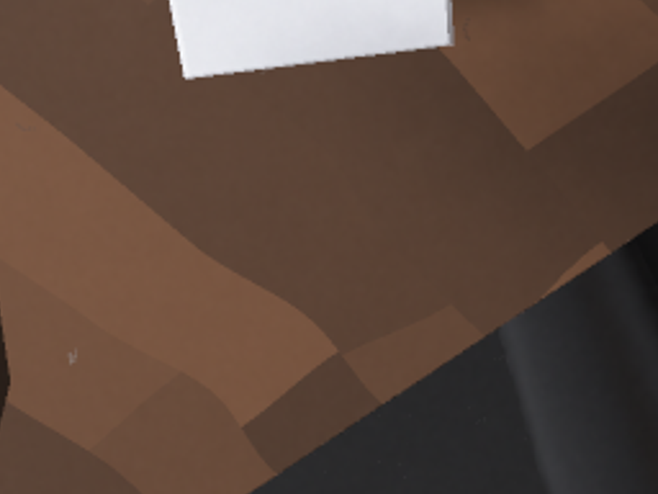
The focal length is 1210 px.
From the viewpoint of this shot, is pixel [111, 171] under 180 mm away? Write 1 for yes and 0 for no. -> 0
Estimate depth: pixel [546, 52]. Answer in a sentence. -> Pixel [546, 52] sits 242 mm from the camera.
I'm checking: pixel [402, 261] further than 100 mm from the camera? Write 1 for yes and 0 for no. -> 1
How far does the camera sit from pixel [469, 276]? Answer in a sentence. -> The estimated depth of pixel [469, 276] from the camera is 275 mm.
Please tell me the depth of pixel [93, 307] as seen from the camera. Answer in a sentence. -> Pixel [93, 307] appears at a camera distance of 272 mm.
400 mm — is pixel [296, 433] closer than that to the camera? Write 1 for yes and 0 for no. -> 1
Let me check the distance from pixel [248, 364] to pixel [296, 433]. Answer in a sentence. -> The segment joining pixel [248, 364] and pixel [296, 433] has a length of 26 mm.
